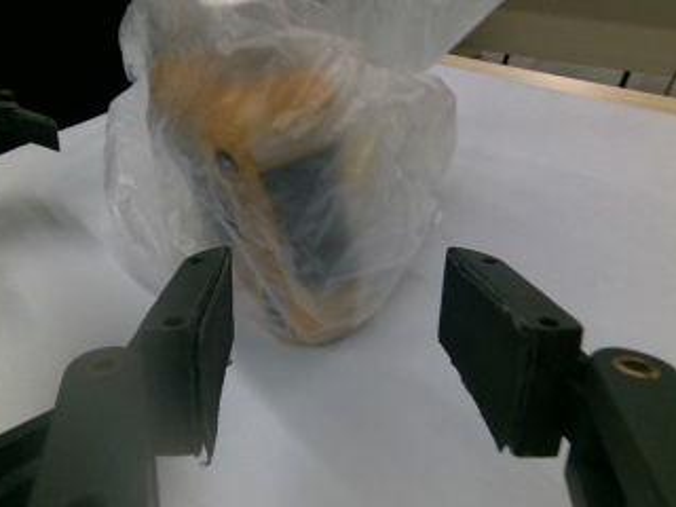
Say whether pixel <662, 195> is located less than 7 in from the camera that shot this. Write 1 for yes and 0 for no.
0

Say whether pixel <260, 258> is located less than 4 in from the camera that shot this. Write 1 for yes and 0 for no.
0

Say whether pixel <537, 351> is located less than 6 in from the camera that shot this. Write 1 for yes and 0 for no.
1

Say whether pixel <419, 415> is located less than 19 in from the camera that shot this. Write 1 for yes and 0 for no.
1

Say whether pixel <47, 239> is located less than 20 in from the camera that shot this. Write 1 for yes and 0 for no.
1

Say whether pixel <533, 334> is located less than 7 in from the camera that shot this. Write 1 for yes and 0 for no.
1

